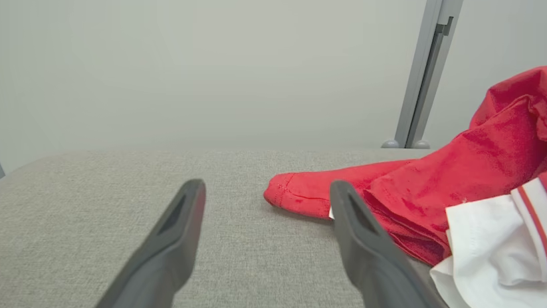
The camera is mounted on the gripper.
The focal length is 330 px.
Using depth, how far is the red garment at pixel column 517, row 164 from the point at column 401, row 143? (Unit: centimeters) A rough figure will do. Close to 49 centimeters.
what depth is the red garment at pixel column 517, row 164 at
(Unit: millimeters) 259 millimeters or so.
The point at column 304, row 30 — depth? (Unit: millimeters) Approximately 631 millimeters.
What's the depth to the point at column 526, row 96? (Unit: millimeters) The point at column 526, row 96 sits about 264 millimeters away.
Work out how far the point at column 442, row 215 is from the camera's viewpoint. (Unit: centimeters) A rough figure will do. 25 centimeters.
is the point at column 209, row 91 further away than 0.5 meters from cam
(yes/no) yes
